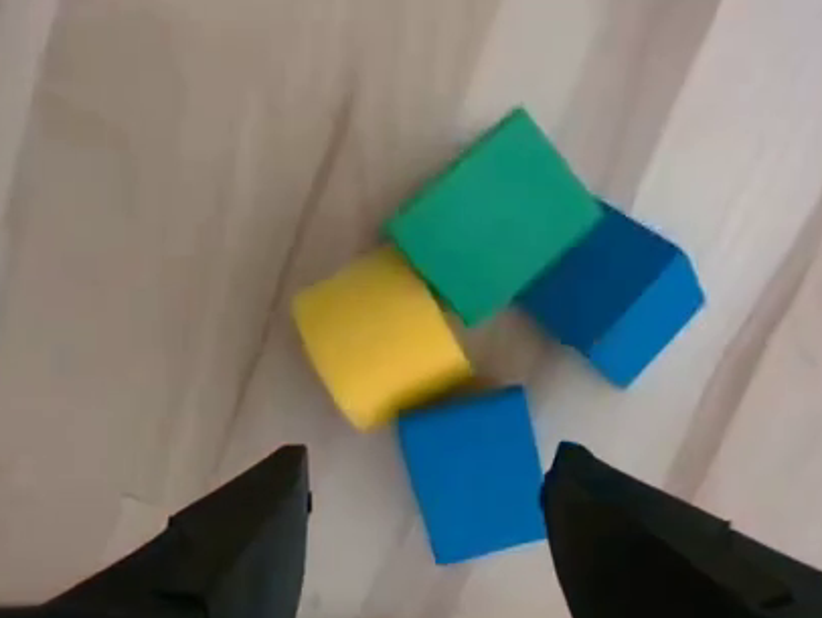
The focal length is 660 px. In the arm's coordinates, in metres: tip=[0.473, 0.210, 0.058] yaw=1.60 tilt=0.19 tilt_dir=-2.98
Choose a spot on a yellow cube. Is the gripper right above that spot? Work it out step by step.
Yellow cube: at (377, 333)
Spot straight below the gripper: (416, 405)
Offset right in the image ≈ -0.009 m
Offset up in the image ≈ 0.017 m
Image right, in the arm's axes = (cos(yaw), sin(yaw)) = (cos(1.60), sin(1.60)) = (-0.029, 1.000)
Image up, in the arm's axes = (-sin(yaw), cos(yaw)) = (-1.000, -0.029)
Move = offset right * image right + offset up * image up = -0.009 * (-0.029, 1.000) + 0.017 * (-1.000, -0.029) = (-0.017, -0.009) m
New position = tip + move = (0.473, 0.210) + (-0.017, -0.009) = (0.456, 0.201) m
Length of the move = sqrt((-0.017)^2 + (-0.009)^2) = 0.019 m
Lined up (within 0.02 m)? 0.019 < 0.02, so yes
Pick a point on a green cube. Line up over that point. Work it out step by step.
Green cube: at (488, 213)
Spot straight below the gripper: (416, 405)
Offset right in the image ≈ 0.014 m
Offset up in the image ≈ 0.043 m
Image right, in the arm's axes = (cos(yaw), sin(yaw)) = (cos(1.60), sin(1.60)) = (-0.029, 1.000)
Image up, in the arm's axes = (-sin(yaw), cos(yaw)) = (-1.000, -0.029)
Move = offset right * image right + offset up * image up = 0.014 * (-0.029, 1.000) + 0.043 * (-1.000, -0.029) = (-0.043, 0.013) m
New position = tip + move = (0.473, 0.210) + (-0.043, 0.013) = (0.430, 0.223) m
Length of the move = sqrt((-0.043)^2 + 0.013^2) = 0.045 m
Lined up before moving (within 0.02 m)? 0.045 >= 0.02, so no
